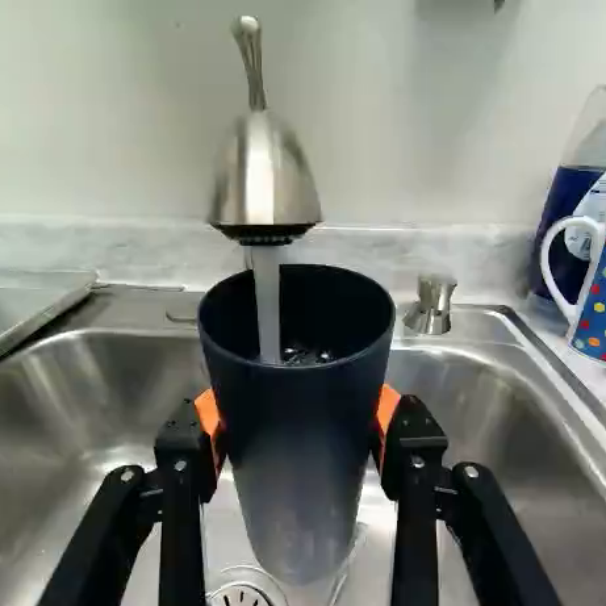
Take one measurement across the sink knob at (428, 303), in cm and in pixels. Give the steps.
True span ≈ 6.6 cm
Opposite edges: (425, 334), (432, 274)
Span in pixels = √((432 − 425)² + (334 − 274)²) = 60 px
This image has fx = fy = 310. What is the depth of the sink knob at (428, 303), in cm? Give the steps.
Depth = focal length × true span ÷ span in pixels = 310 × 6.6 ÷ 60 = 34.1 cm
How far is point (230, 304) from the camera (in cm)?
13.0
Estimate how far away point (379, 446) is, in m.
0.145
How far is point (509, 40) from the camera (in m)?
0.309
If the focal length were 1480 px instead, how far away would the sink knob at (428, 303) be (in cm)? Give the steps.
Depth = focal length × true span ÷ span in pixels = 1480 × 6.6 ÷ 60 = 162.8 cm
